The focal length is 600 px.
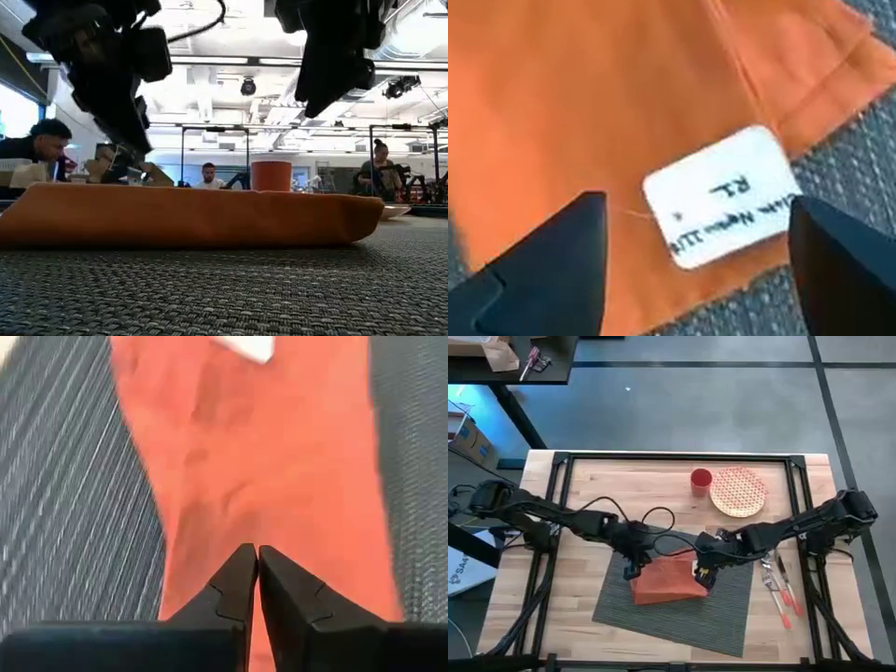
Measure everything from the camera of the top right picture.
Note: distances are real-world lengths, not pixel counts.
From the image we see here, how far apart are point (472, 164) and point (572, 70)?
55mm

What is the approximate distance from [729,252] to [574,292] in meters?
0.154

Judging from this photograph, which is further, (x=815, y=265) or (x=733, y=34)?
(x=733, y=34)

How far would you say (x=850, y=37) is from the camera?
0.747 feet

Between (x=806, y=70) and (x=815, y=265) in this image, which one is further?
(x=806, y=70)

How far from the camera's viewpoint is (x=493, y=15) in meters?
0.238

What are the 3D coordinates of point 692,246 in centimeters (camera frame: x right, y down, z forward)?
(0.7, 2.9, 22.4)

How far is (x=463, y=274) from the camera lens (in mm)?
242

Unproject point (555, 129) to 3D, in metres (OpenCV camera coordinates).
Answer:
(-0.046, -0.015, 0.235)

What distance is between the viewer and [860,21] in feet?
0.747

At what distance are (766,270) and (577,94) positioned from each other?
0.324 feet

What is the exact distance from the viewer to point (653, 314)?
23.0 cm

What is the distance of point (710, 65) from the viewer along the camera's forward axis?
22.6 cm

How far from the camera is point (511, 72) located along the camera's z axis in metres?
0.237

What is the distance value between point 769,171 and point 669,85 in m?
0.050

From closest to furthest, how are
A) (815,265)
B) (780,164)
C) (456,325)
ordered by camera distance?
(456,325) → (815,265) → (780,164)

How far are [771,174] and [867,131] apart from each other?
4.1 cm

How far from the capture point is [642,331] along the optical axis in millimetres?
230

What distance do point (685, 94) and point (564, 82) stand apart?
49 mm

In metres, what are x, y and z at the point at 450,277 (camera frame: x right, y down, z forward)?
(-0.091, 0.045, 0.243)

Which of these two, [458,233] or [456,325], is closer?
[456,325]

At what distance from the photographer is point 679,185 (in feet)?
0.739

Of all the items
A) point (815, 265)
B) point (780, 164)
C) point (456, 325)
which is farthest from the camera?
point (780, 164)
